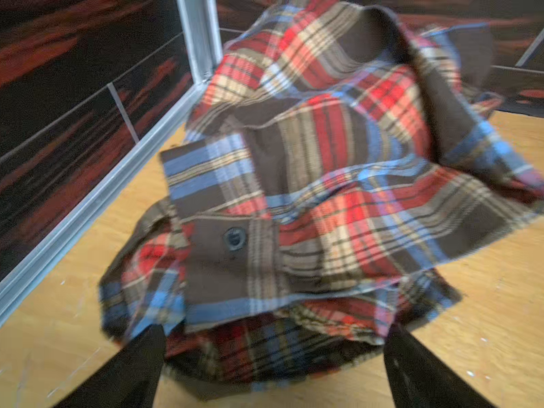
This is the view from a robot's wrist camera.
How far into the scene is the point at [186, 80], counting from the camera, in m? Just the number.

0.386

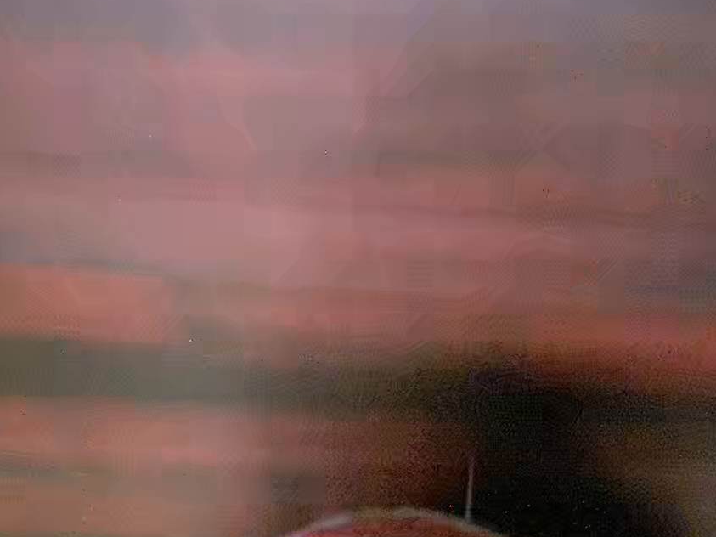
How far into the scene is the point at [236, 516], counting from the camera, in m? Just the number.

0.280

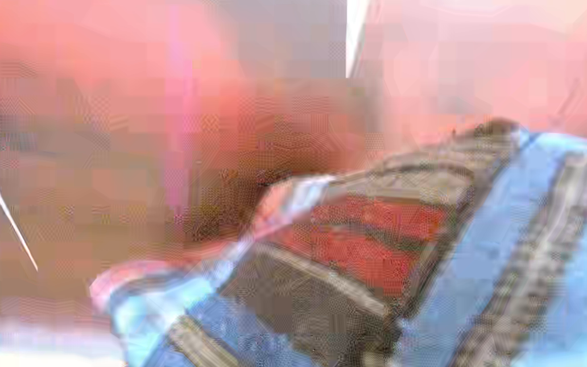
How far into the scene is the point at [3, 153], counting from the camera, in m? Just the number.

0.247

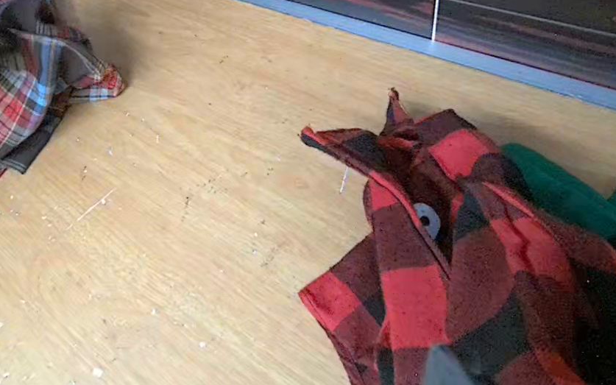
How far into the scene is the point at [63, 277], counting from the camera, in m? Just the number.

0.413

